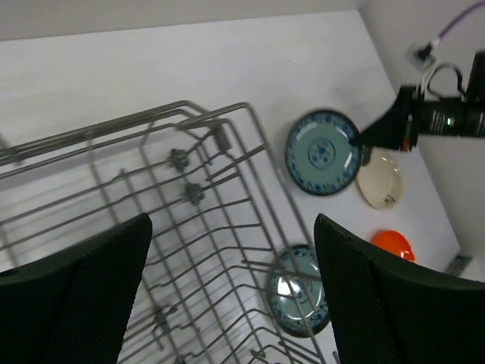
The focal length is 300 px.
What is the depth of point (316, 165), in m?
0.526
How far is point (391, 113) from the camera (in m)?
0.471
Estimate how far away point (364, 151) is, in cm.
65.4
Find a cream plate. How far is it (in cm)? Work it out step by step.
Location: (380, 180)
Edge pixels: (369, 162), (395, 205)
Apparent size = sqrt((395 - 369)^2 + (205 - 162)^2) = 50 px
True size: about 11.3 cm
Depth = focal length * true size / apparent size = 300 * 11.3 / 50 = 67.8 cm
